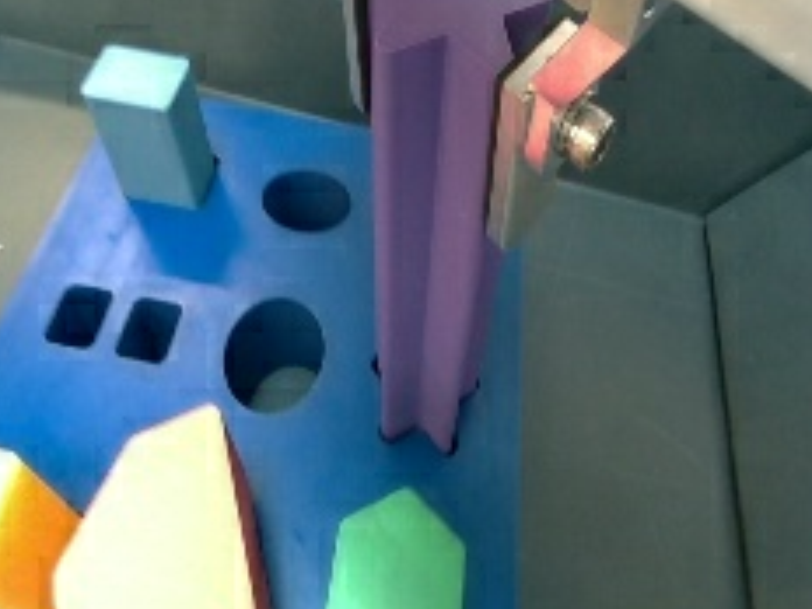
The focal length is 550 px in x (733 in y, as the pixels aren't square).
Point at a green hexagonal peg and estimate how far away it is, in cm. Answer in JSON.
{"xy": [400, 589], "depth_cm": 15.1}
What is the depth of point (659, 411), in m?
0.292
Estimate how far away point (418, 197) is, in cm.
14.9
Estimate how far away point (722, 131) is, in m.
0.326
